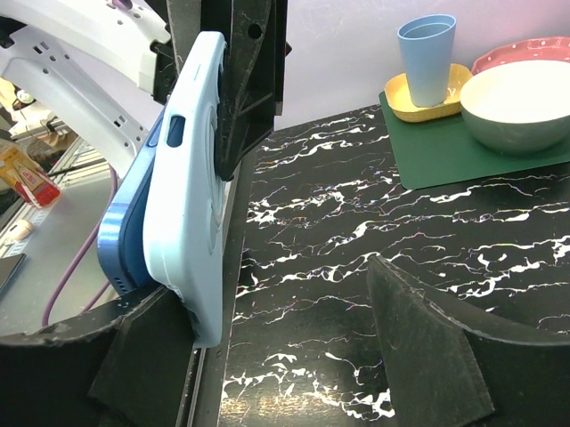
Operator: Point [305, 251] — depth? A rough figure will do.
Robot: Approximately 481mm.
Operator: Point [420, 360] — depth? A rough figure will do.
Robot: Approximately 89mm.
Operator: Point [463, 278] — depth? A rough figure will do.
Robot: Approximately 383mm.
